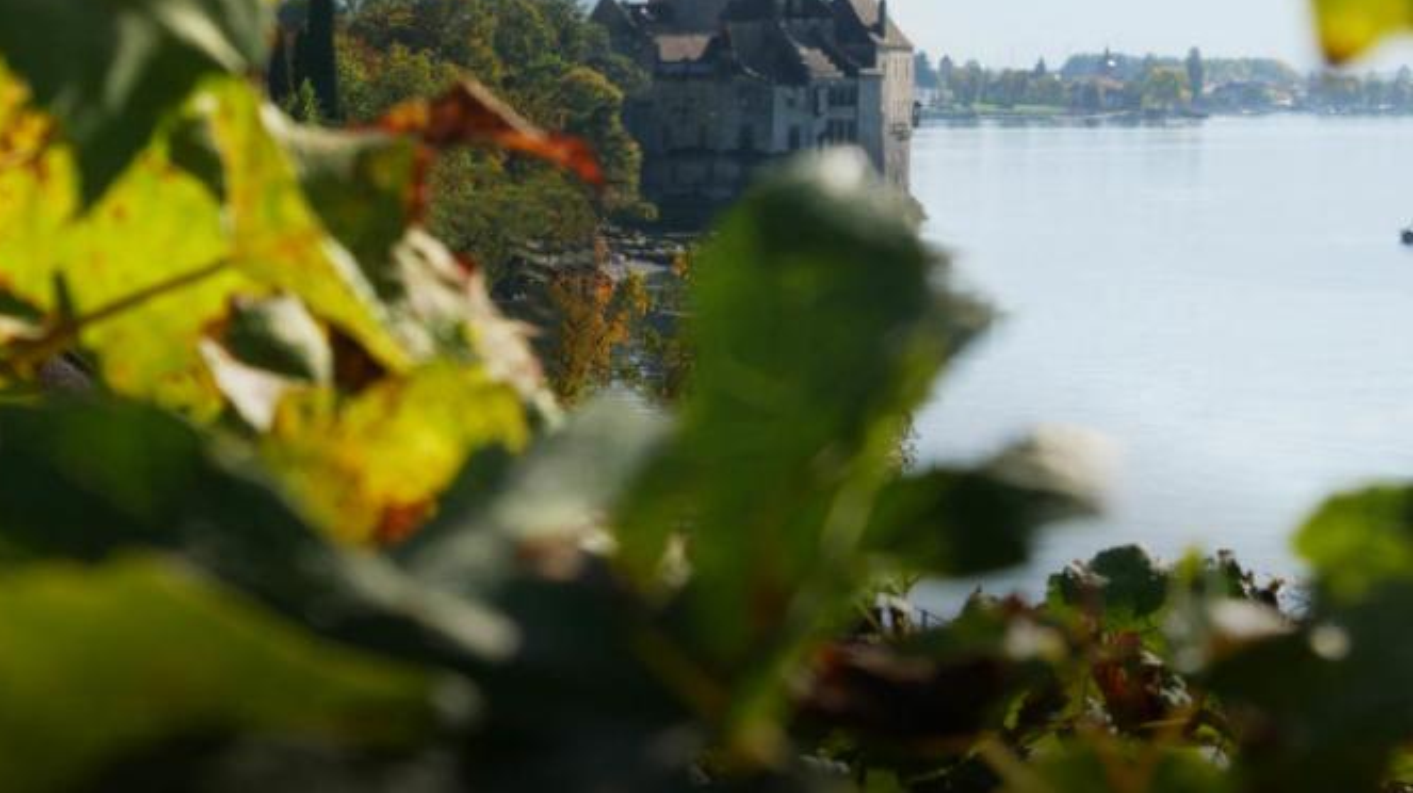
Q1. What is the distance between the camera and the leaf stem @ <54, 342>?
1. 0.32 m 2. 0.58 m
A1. 2.

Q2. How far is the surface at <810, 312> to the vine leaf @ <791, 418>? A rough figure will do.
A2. 0.02 m.

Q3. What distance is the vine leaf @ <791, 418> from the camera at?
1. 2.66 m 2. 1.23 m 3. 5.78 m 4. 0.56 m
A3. 4.

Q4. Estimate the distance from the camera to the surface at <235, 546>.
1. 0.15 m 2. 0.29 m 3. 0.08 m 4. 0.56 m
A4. 4.

